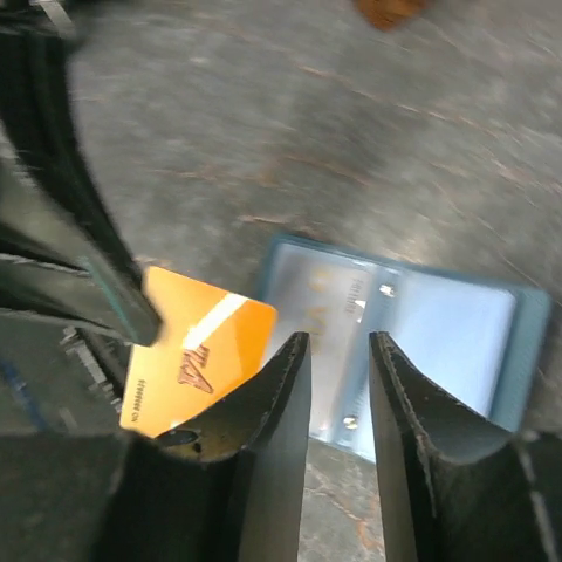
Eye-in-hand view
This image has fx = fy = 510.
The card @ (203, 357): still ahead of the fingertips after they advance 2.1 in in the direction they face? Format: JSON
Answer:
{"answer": false}
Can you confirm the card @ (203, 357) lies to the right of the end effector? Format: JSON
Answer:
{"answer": false}
